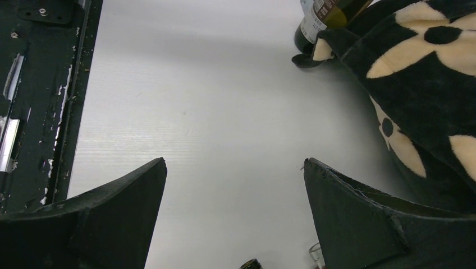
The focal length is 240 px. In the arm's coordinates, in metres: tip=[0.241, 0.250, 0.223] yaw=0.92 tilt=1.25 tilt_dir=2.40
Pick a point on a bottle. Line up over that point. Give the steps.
Bottle: pixel (331, 13)
Going straight down, the gripper lands at: (196, 197)
Error right in the picture ≈ 0.186 m
Error up in the picture ≈ 0.277 m
Picture right, in the arm's axes = (cos(yaw), sin(yaw)) = (cos(0.92), sin(0.92)) = (0.606, 0.796)
Picture up, in the arm's axes = (-sin(yaw), cos(yaw)) = (-0.796, 0.606)
Move = error right × picture right + error up × picture up = 0.186 × (0.606, 0.796) + 0.277 × (-0.796, 0.606) = (-0.108, 0.316) m
Goal = tip + move = (0.241, 0.250) + (-0.108, 0.316) = (0.133, 0.566) m
Distance to move = √((-0.108)² + 0.316²) = 0.334 m
Lined up to begin with (within 0.02 m)? 0.334 ≥ 0.02, so no
